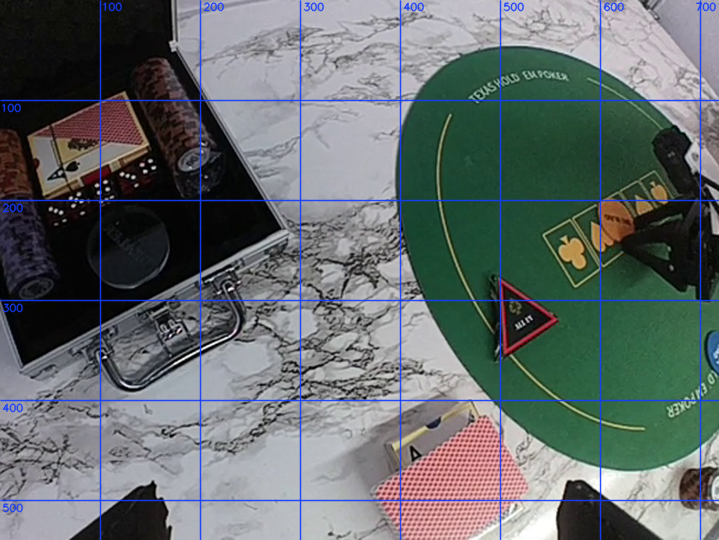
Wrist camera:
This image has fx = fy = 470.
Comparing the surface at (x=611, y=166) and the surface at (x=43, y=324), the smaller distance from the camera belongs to the surface at (x=43, y=324).
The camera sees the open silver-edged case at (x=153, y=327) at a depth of 30.0 cm.
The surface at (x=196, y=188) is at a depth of 32.8 cm.
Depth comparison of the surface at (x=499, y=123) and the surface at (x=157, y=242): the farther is the surface at (x=499, y=123).
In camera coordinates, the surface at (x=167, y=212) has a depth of 32.0 cm.
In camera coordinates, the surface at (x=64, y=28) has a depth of 26.4 cm.
